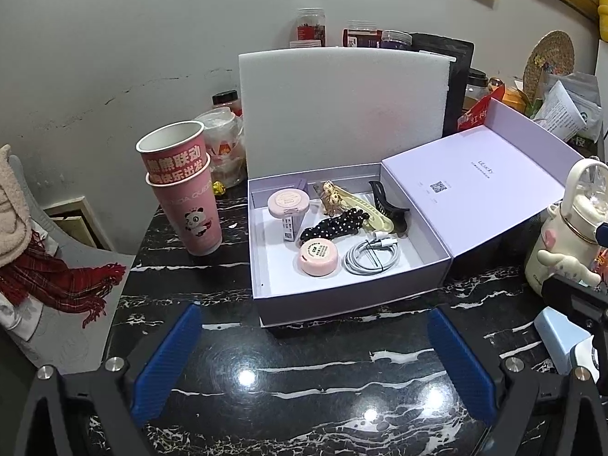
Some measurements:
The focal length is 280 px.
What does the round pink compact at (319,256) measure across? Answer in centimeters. 4.8 cm
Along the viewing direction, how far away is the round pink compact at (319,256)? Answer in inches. 13.4 in
